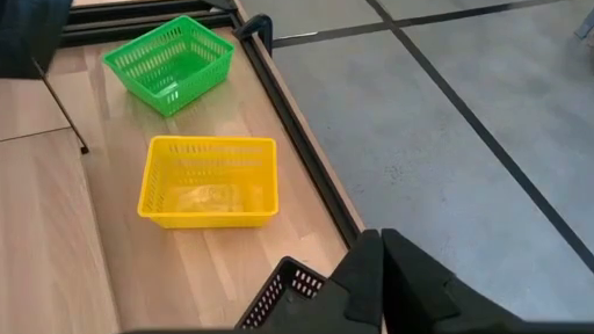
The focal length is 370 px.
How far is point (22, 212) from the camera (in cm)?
39.4
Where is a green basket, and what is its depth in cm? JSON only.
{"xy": [168, 65], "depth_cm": 59.6}
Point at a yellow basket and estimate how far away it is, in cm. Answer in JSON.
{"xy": [210, 173], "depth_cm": 50.3}
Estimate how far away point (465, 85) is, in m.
1.984
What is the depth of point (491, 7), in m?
2.494
